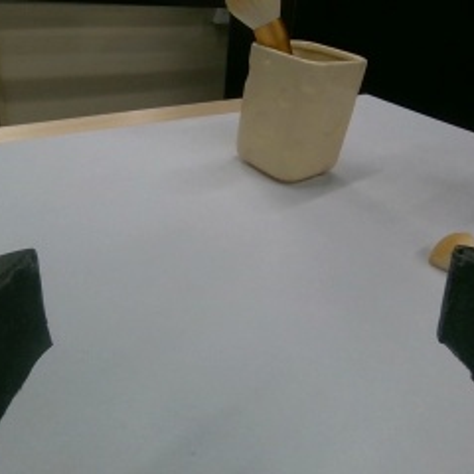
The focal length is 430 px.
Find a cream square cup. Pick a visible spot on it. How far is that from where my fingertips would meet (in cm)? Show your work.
Where the fingertips would meet: at (236, 265), depth ≈ 11.4 cm
Cream square cup: at (299, 109), depth ≈ 35.3 cm
Ahead = object depth − fingertip depth = 35.3 − 11.4 = 23.9 cm
Right of the fingertips ≈ 7.2 cm
Down from the fingertips ≈ -11.3 cm
Total distance = √(ahead² + right² + down²) = √(23.9² + 7.2² + (-11.3)²) = 27.4 cm
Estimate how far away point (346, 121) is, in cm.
38.9
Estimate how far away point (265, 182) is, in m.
0.395
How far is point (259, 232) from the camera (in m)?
0.324
